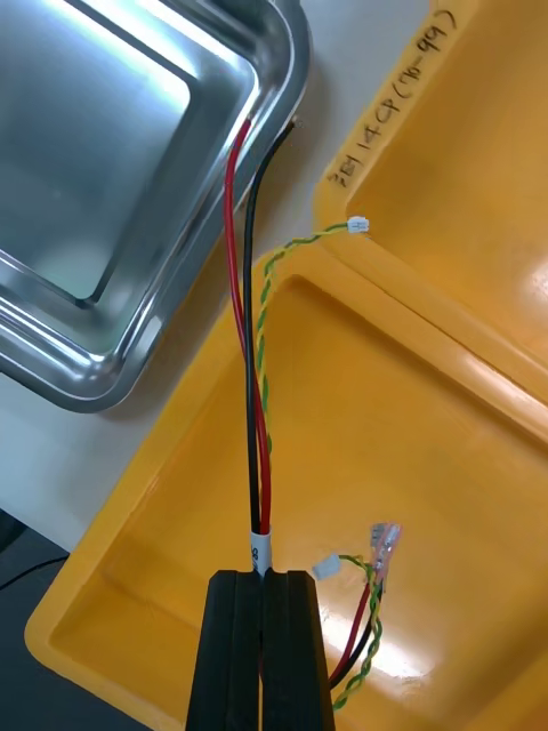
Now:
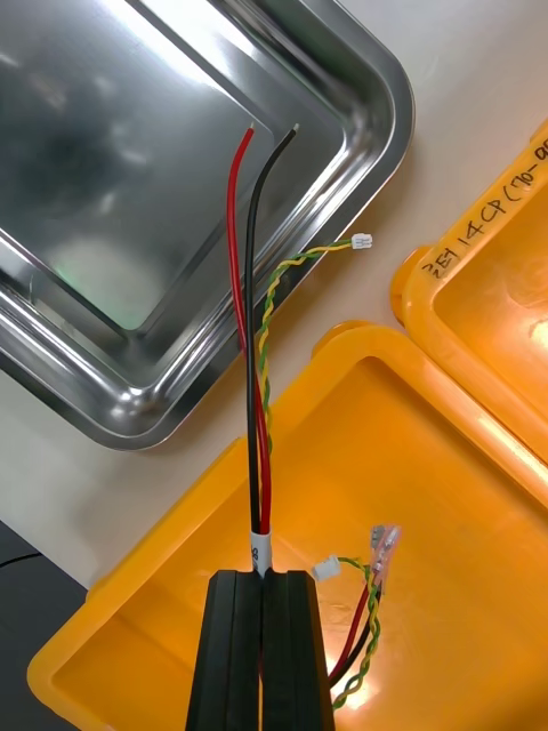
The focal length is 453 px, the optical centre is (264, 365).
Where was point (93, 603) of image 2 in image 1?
[74, 560]
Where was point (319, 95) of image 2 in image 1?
[224, 38]
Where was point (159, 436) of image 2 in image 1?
[119, 394]
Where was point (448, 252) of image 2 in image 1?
[350, 160]
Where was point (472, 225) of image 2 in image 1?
[368, 129]
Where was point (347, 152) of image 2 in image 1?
[260, 88]
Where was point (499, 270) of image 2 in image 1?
[429, 185]
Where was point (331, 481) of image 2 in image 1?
[298, 422]
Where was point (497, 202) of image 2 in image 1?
[389, 102]
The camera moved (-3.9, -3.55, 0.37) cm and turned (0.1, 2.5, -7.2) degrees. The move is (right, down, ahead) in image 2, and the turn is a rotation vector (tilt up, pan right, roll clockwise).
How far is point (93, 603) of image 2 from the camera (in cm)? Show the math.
Match in image 1: (74, 560)
Lens distortion: small
Without the rotation = (74, 560) rotated by (-0.1, -2.5, 7.2) degrees = (26, 538)
Parallax in x = 26 - 93 = -67 px
Pixels from centre = 26 - 264 = -238 px
Depth = (focal length · move right - pixels from centre · move ahead) / parallax = (453 · (-3.9) - (-238) · 0.37) / (-67) = (-1766.7 - (-88.06)) / (-67) = -1678.64 / (-67) = 25.1 cm
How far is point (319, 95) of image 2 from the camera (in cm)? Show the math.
Match in image 1: (224, 38)
Lens distortion: small
Without the rotation = (224, 38) rotated by (-0.1, -2.5, 7.2) degrees = (246, 35)
Parallax in x = 246 - 319 = -73 px
Pixels from centre = 246 - 264 = -18 px
Depth = (focal length · move right - pixels from centre · move ahead) / parallax = (453 · (-3.9) - (-18) · 0.37) / (-73) = (-1766.7 - (-6.66)) / (-73) = -1760.04 / (-73) = 24.1 cm
